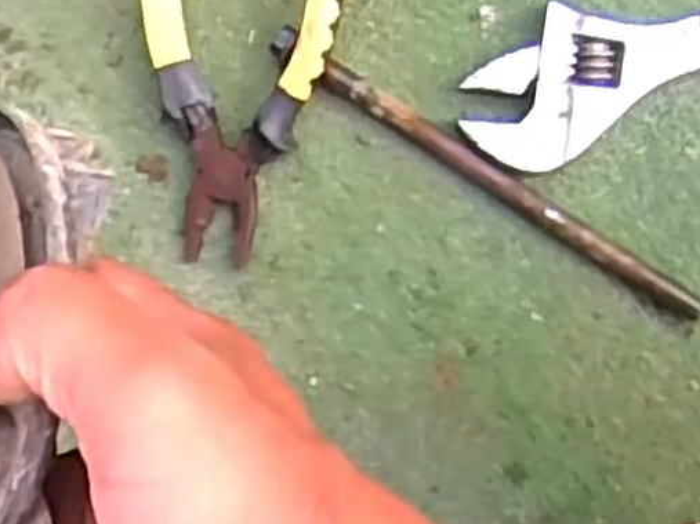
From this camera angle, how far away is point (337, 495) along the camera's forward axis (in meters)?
0.214

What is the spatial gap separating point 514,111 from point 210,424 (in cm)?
32.0

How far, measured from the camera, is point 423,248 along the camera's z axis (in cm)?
51.4

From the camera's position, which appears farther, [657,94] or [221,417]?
[657,94]

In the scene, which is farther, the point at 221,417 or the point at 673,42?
the point at 673,42

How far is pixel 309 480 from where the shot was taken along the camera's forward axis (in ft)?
0.699

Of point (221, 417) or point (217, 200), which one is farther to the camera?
point (217, 200)

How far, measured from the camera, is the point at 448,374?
51.5 centimetres

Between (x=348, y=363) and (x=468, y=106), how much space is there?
0.436 feet

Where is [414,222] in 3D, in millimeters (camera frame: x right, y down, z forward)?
(30, -18, 514)

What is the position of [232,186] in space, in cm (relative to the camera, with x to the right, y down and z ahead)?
(-5.4, -3.5, 50.9)

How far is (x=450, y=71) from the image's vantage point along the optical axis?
1.665ft

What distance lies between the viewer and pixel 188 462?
0.662ft

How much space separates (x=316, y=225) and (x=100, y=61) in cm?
13.3

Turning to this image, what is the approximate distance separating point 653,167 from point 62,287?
0.342m

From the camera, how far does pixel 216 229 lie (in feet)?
1.715

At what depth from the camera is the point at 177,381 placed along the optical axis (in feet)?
0.676

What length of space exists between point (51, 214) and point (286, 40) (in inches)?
10.44

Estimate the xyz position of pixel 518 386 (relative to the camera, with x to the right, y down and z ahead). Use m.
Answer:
(0.078, 0.058, 0.511)

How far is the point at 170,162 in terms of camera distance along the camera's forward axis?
523 millimetres
